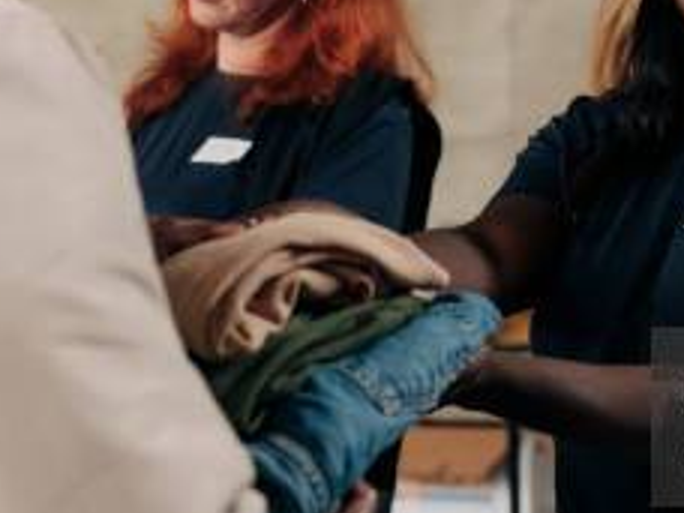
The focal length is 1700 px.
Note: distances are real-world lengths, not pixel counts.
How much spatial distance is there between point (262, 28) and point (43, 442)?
1175 mm

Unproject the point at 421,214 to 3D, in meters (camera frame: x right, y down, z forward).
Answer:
(0.09, -0.05, 1.82)

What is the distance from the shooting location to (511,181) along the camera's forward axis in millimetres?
1568

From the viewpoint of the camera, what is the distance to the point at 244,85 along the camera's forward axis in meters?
1.84

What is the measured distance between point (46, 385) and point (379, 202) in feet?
3.43

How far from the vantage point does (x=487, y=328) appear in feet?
3.31

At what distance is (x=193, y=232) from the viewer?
1.06 m

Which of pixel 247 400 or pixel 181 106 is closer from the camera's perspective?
pixel 247 400

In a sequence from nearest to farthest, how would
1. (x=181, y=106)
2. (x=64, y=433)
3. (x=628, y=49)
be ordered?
(x=64, y=433), (x=628, y=49), (x=181, y=106)

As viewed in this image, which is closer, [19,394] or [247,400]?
[19,394]

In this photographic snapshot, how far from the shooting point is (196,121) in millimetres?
1834

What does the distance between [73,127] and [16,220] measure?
6cm

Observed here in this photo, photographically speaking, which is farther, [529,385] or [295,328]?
[529,385]

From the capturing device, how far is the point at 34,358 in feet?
2.38

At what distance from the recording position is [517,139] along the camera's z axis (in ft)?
14.1

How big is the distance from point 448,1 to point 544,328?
3.04 m

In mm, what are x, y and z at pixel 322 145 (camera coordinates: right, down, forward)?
(-20, -116, 1771)

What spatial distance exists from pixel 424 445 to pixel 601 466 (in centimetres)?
265

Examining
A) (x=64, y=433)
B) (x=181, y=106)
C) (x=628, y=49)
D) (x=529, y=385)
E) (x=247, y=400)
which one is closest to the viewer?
(x=64, y=433)

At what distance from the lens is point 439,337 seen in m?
0.97

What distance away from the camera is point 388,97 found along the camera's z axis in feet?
5.95

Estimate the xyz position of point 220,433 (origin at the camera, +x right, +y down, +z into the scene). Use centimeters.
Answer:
(-5, 8, 77)

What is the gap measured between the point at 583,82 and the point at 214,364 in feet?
11.2
